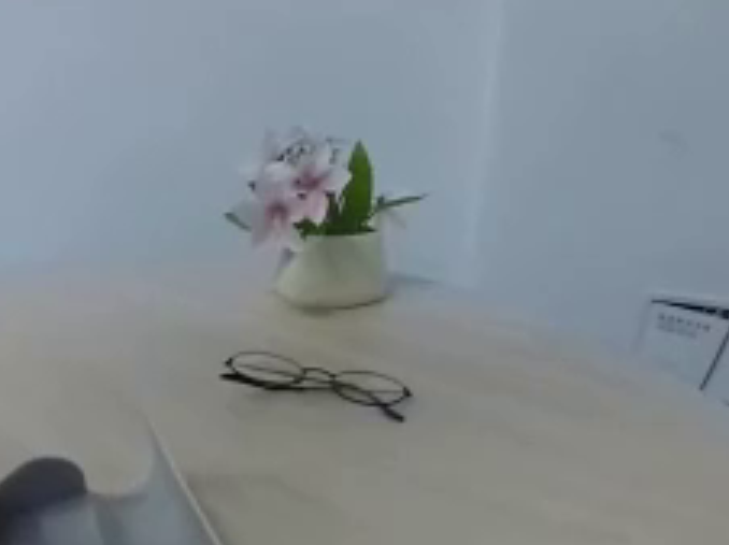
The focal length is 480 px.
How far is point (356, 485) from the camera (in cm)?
25.6
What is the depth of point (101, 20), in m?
0.818
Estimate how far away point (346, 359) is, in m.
0.404
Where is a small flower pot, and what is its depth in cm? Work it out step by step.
Location: (337, 272)
Edges: (274, 278), (386, 266)
Apparent size = sqrt((386 - 274)^2 + (278 - 266)^2) = 113 px
Actual size: about 12.5 cm
Depth = focal length * actual size / apparent size = 480 * 12.5 / 113 = 53.1 cm
